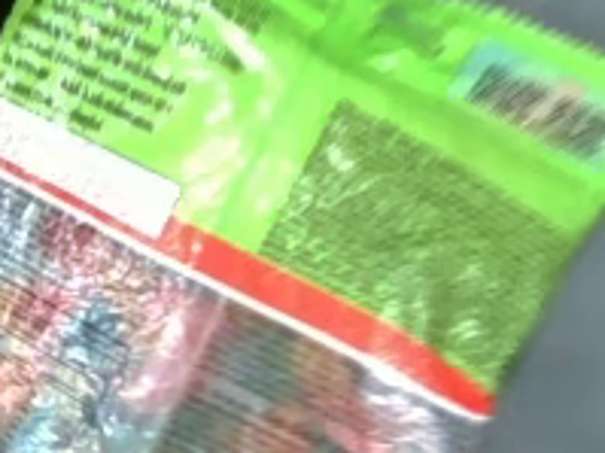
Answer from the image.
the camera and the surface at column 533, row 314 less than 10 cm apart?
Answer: No.
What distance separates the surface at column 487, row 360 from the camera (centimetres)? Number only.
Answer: 21.4
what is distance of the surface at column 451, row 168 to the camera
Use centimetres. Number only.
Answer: 21.4
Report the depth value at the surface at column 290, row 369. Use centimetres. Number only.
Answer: 20.9
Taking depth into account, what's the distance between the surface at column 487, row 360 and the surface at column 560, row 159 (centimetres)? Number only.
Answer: 4.6
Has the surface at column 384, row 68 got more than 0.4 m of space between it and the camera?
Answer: No.
